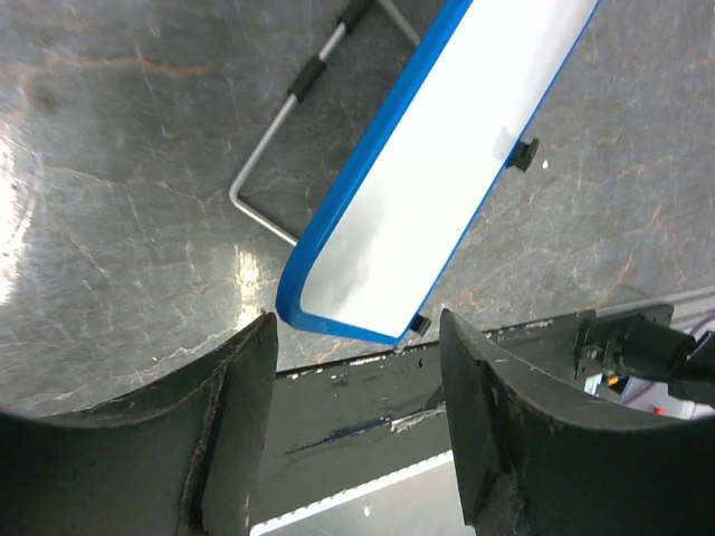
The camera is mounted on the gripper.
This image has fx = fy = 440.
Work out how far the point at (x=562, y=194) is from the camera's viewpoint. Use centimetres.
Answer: 40.4 centimetres
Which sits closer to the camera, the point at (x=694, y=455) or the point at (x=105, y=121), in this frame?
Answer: The point at (x=694, y=455)
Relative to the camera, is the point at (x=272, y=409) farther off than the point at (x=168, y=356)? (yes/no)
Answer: Yes
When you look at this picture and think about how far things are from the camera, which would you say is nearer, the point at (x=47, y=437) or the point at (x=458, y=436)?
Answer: The point at (x=47, y=437)
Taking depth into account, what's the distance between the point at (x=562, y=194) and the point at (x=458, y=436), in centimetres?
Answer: 34.4 centimetres
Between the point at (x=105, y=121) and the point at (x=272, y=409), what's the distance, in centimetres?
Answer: 19.9 centimetres
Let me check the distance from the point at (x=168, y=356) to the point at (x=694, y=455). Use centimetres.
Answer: 26.0 centimetres
